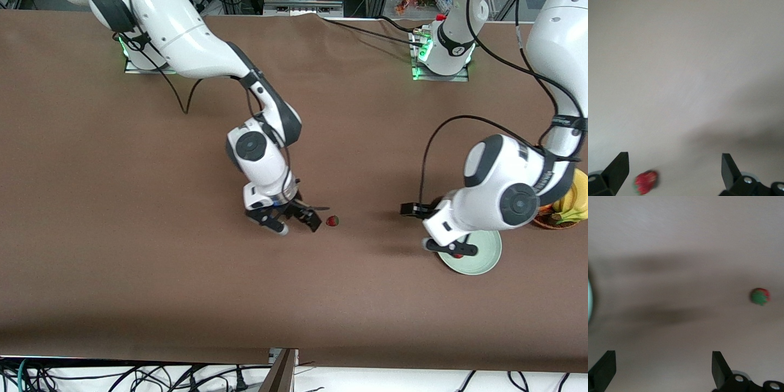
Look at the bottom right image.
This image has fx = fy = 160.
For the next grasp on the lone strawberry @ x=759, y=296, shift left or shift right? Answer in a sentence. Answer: Relative to the end effector, the lone strawberry @ x=759, y=296 falls on the right.
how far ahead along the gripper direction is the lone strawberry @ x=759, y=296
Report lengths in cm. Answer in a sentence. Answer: The forward offset of the lone strawberry @ x=759, y=296 from the gripper's fingertips along the tool axis is 14.4 centimetres.
